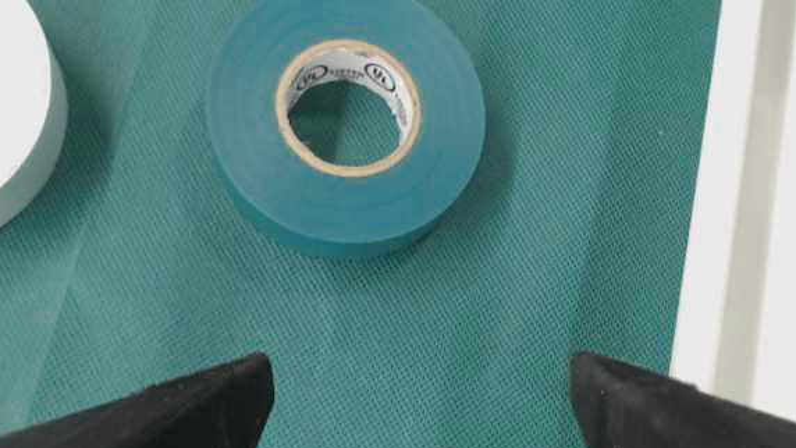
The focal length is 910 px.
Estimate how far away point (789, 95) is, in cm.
26.9
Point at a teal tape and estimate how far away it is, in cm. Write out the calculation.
Pixel: (327, 214)
Endpoints: (209, 128), (483, 128)
Size in the image = 483 - 209 = 274 px
Actual size: about 6.8 cm
Distance = focal length * actual size / size in the image = 910 * 6.8 / 274 = 22.6 cm
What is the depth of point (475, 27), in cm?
25.6
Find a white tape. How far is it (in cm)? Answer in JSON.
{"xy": [27, 91], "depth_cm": 21.2}
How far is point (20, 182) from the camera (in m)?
0.21
